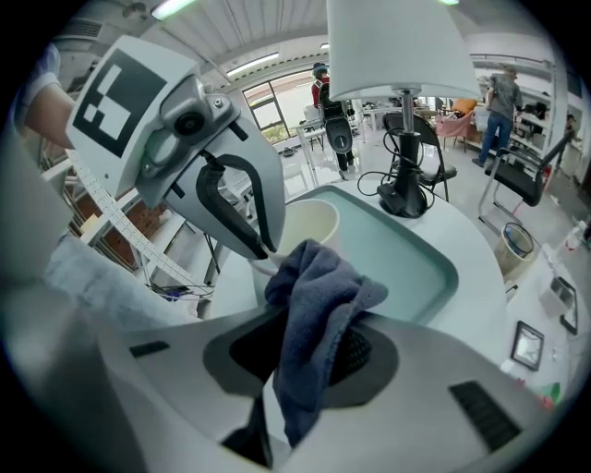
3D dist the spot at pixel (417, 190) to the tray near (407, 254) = 12 cm
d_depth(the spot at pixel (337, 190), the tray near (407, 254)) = 15 cm
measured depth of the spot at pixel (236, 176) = 144 cm
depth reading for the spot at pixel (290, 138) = 360 cm
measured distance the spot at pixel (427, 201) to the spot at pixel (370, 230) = 13 cm
